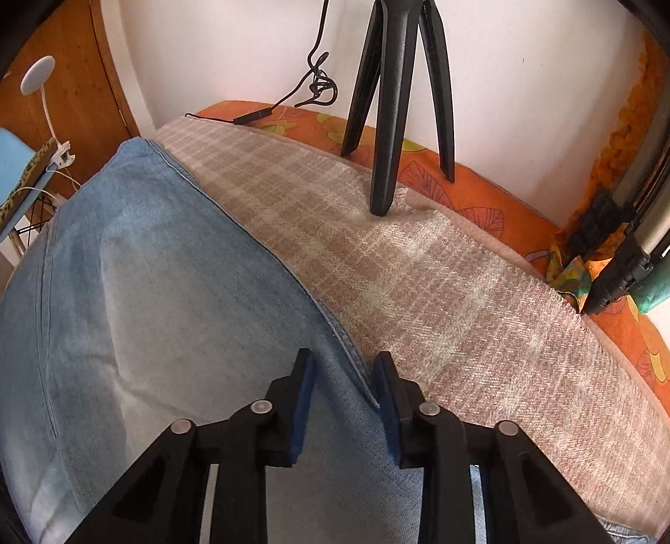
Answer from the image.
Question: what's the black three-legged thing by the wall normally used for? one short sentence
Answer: It's used to hold a camera or similar device steady.

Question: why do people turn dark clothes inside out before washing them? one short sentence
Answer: It helps reduce fading and wear on the outer side.

Question: Where along the depth axis is the orange mattress at pixel (490, 195), counting from the camera? (Unit: m)
Answer: 0.191 metres

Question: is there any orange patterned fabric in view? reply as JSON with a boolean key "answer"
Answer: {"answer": true}

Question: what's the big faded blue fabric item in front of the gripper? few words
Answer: A denim garment, likely jeans

